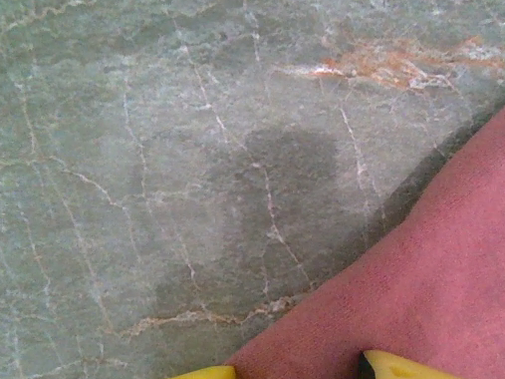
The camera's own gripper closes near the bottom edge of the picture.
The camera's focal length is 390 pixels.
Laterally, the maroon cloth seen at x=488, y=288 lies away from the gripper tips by 2 inches to the right.
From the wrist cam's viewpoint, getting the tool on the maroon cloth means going up.
